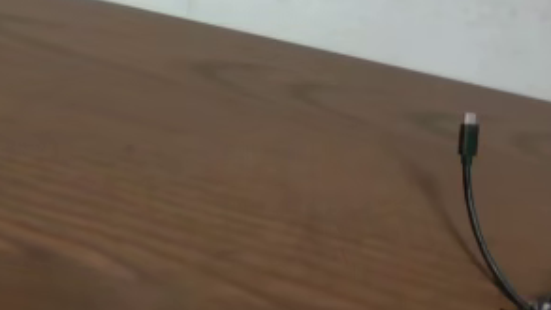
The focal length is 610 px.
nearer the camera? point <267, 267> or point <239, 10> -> point <267, 267>
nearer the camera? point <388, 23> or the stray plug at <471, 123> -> the stray plug at <471, 123>
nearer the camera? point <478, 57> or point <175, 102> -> point <175, 102>
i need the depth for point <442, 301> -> 14.3 in
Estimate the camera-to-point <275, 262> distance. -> 14.0 in
